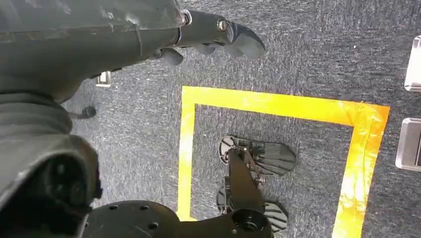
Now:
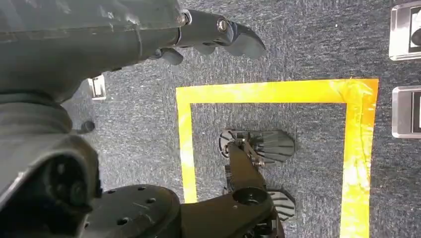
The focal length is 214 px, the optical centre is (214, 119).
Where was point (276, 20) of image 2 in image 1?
[293, 32]
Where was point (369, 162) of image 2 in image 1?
[367, 188]
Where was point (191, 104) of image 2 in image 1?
[196, 105]
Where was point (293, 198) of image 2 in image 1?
[287, 212]
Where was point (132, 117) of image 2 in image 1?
[134, 108]
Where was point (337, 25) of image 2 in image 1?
[355, 46]
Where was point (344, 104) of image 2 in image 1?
[351, 127]
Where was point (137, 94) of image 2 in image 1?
[142, 86]
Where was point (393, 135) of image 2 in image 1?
[397, 165]
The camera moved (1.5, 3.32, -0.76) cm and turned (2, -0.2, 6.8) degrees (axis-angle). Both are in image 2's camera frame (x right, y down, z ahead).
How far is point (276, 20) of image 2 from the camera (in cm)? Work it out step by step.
Match in image 1: (293, 32)
Lens distortion: small
Without the rotation = (293, 32) rotated by (-2, 0.2, -6.8) degrees = (282, 32)
Shift in y = 32 - 20 = 12 px
Pixels from centre = 32 - 119 = -87 px
Depth = (focal length * move down - pixels from centre * move ahead) / shift = (214 * 3.32 - (-87) * (-0.76)) / 12 = (710.48 - 66.12) / 12 = 644.36 / 12 = 53.7 cm
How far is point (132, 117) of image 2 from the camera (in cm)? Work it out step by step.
Match in image 1: (134, 108)
Lens distortion: small
Without the rotation = (134, 108) rotated by (-2, 0.2, -6.8) degrees = (135, 125)
Shift in y = 125 - 117 = 8 px, too small to triangulate
Depth ≈ 84.3 cm
